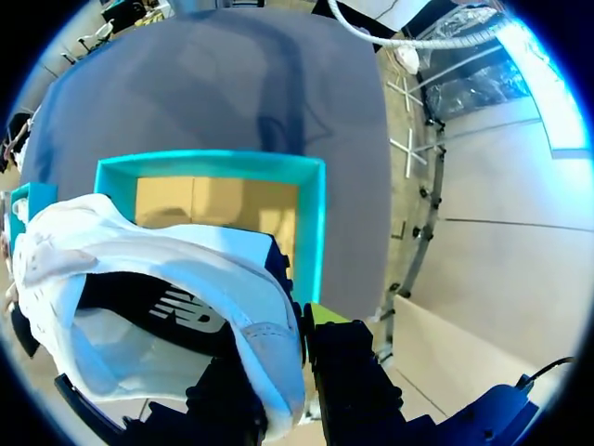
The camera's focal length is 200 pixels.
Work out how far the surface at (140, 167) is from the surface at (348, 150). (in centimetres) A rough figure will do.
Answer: Close to 43 cm.
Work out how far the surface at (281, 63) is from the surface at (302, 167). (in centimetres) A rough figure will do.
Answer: Close to 34 cm.
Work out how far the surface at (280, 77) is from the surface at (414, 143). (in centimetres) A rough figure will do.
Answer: Close to 149 cm.
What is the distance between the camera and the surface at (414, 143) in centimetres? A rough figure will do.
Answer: Approximately 135 cm.
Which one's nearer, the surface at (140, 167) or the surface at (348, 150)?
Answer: The surface at (140, 167) is nearer.
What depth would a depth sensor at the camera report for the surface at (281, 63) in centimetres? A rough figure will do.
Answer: The depth is 37 cm.
